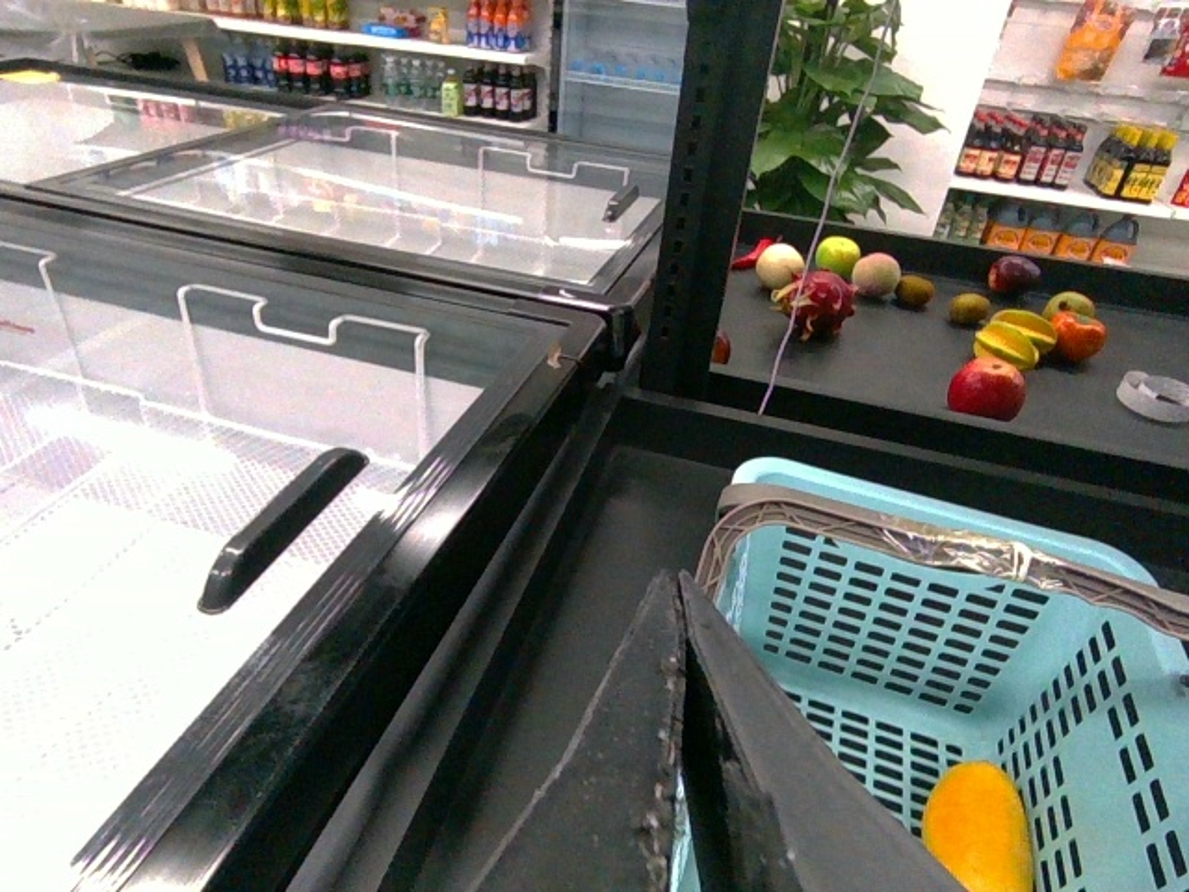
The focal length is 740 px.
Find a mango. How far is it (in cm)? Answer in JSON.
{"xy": [979, 833], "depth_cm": 47.4}
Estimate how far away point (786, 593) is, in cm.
59.9
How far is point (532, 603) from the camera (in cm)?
64.9
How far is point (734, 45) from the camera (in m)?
0.69
